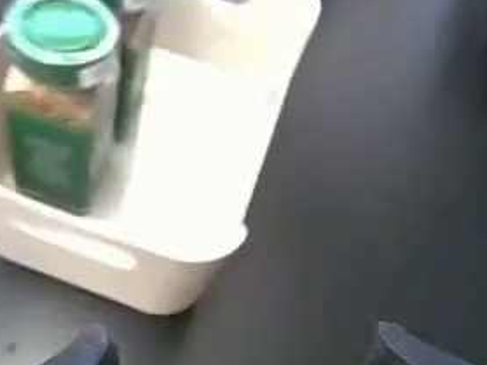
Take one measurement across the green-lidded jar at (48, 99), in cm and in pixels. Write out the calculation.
Real size ≈ 4.9 cm
Endpoints: (2, 97), (115, 103)
Size in pixels = √((115 - 2)² + (103 - 97)²) = 113 px
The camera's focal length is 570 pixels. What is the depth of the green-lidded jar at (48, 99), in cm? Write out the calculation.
Distance from the camera = focal length × real size / size in pixels = 570 × 4.9 / 113 = 24.7 cm
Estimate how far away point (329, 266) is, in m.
0.330
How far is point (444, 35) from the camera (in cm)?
44.8
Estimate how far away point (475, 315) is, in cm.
33.2
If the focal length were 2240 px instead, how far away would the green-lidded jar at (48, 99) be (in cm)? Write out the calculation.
Distance from the camera = focal length × real size / size in pixels = 2240 × 4.9 / 113 = 97.1 cm
